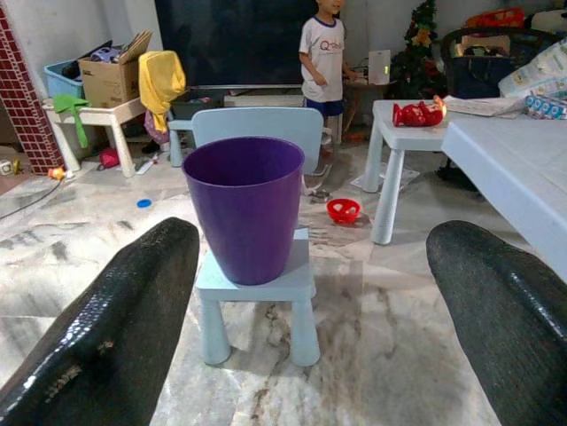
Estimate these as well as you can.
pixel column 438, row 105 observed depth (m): 1.4
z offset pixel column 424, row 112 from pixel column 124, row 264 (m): 1.3
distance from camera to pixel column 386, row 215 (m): 1.5
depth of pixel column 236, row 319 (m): 1.2
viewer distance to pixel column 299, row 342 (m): 1.0
